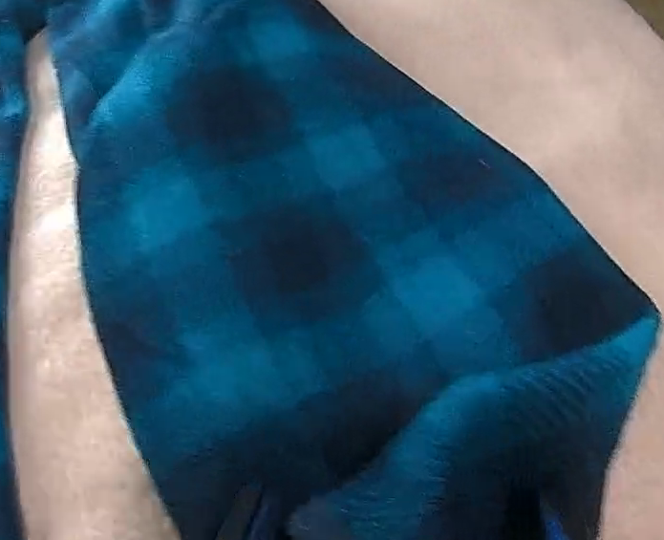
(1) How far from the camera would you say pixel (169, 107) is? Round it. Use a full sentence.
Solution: From the lens, pixel (169, 107) is about 0.17 metres away.
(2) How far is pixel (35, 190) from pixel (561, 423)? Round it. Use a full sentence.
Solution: A string stretched from pixel (35, 190) to pixel (561, 423) would measure 0.20 metres.
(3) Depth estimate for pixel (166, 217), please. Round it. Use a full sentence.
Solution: Relative to the camera, pixel (166, 217) sits at a depth of 0.15 metres.
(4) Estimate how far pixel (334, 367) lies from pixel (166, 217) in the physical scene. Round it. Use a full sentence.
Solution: The straight-line distance between pixel (166, 217) and pixel (334, 367) is 0.06 metres.
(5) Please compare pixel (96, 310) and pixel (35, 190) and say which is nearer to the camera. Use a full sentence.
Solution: Of the two, pixel (96, 310) and pixel (35, 190), the one nearest the camera is pixel (96, 310).
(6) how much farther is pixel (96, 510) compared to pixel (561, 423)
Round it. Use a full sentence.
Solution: Behind pixel (561, 423), at a greater camera distance, sits pixel (96, 510), by 0.03 metres.
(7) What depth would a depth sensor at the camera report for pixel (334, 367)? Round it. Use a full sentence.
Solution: Pixel (334, 367) lies at roughly 0.13 metres from the camera.
